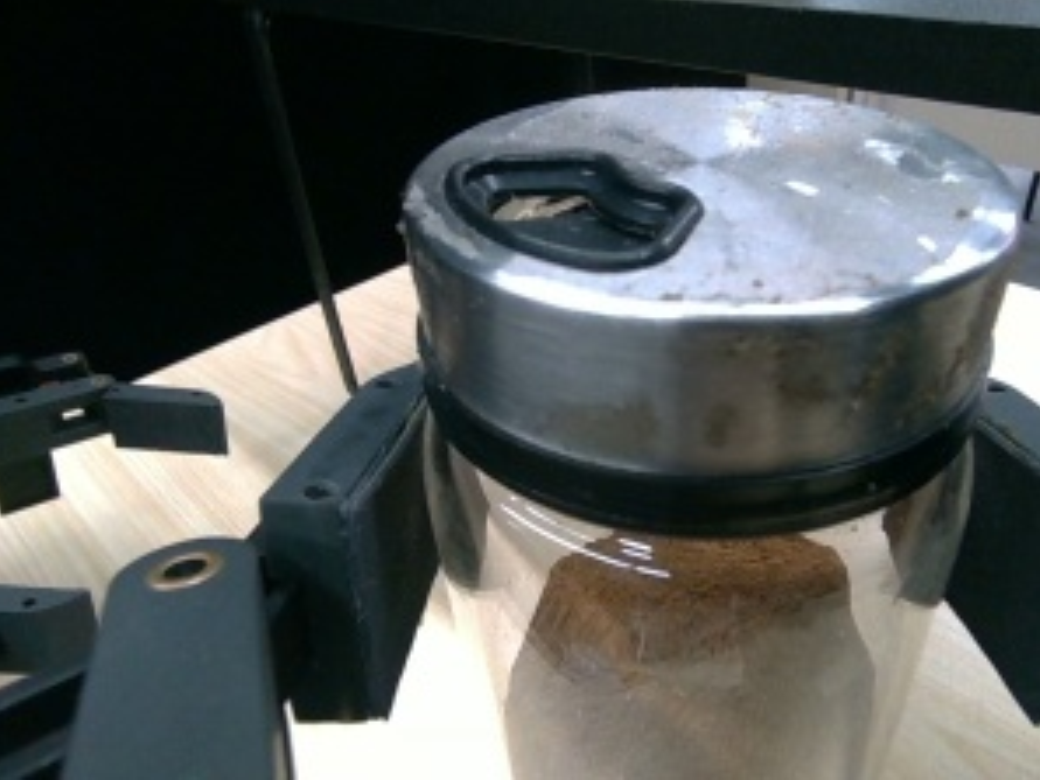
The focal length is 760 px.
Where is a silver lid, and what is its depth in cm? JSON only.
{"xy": [765, 351], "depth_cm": 4.6}
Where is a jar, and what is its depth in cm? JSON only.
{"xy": [709, 257], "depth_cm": 4.9}
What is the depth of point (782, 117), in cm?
7.1
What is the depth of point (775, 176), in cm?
6.0
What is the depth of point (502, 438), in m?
0.054
